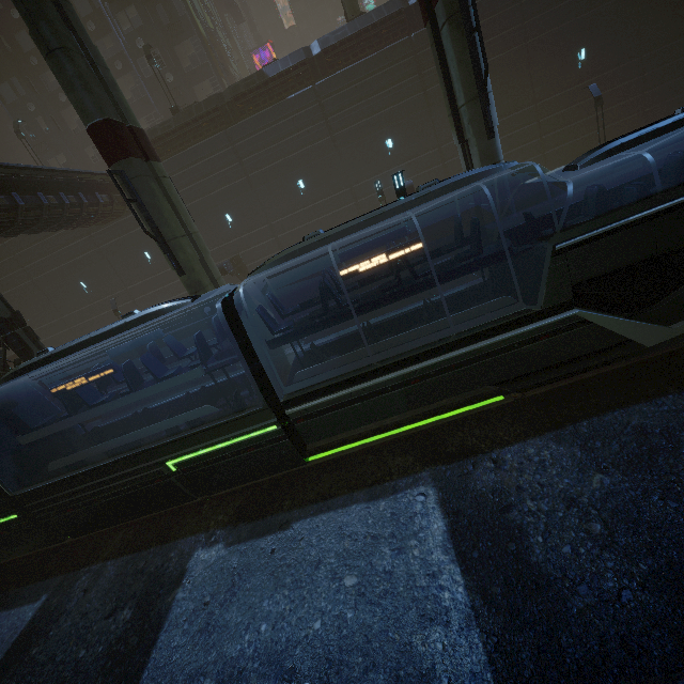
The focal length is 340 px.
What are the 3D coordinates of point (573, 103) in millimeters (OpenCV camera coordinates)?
(13912, -14362, 20562)

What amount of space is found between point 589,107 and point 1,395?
1230 inches

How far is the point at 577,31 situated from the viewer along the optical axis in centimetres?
1919

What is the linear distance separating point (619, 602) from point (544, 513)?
65.1 inches

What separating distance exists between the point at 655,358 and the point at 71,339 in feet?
114

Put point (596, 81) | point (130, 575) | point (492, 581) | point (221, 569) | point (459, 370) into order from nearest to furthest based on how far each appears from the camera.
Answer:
point (492, 581)
point (459, 370)
point (221, 569)
point (130, 575)
point (596, 81)

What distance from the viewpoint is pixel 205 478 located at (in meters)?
9.30

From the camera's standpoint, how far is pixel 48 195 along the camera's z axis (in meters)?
17.0

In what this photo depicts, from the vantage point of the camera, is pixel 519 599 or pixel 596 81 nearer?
pixel 519 599

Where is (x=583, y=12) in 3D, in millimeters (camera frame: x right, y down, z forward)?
(13323, -18227, 18906)

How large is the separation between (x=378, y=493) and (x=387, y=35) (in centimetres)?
2424

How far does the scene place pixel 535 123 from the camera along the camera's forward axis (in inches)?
824

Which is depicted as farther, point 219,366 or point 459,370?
point 219,366

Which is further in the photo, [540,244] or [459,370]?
[540,244]

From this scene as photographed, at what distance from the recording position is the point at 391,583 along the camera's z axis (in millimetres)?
6680

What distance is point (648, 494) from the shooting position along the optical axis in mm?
6277

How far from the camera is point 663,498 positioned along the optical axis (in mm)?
6121

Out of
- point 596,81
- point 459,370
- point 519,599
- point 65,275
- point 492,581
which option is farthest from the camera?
point 65,275

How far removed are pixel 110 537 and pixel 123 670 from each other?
528 centimetres

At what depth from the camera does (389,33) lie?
1964 cm

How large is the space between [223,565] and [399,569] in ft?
15.1

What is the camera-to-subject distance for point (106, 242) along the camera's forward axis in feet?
78.9

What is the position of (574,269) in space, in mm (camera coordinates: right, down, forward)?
(4654, -1444, 6848)
